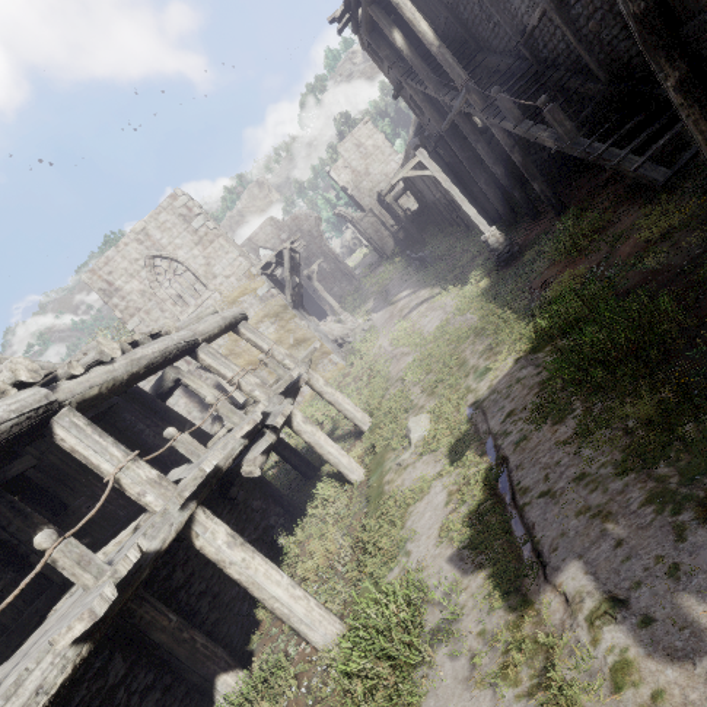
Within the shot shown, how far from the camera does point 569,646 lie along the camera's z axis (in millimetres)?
3599

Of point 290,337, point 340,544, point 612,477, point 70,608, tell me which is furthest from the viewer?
point 290,337

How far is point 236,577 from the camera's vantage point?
634 centimetres

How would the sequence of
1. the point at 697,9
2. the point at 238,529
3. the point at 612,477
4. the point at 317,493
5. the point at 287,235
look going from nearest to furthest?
the point at 612,477 < the point at 697,9 < the point at 238,529 < the point at 317,493 < the point at 287,235

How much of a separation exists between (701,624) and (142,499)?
5898mm

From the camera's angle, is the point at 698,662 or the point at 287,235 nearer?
the point at 698,662

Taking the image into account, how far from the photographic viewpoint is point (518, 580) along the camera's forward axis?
14.7 feet

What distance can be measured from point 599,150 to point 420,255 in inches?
665

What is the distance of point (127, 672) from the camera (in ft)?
21.9

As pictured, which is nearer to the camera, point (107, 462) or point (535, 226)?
point (107, 462)

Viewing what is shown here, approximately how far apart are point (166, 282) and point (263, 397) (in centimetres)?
1981

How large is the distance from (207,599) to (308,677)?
286 centimetres

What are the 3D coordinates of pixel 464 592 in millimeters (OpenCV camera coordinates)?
(1155, 2450, 4907)

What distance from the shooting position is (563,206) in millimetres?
14732

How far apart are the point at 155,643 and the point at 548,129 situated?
14.1m

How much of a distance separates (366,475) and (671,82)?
9269 millimetres

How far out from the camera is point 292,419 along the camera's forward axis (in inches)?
410

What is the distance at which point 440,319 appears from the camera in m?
15.7

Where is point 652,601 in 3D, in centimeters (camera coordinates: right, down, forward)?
(213, 176, 331)

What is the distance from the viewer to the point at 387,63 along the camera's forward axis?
18.5 m

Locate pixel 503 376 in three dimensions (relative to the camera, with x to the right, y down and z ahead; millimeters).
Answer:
(2759, 410, 8420)

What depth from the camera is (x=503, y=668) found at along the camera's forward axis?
12.4 ft

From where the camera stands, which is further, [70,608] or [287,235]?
[287,235]
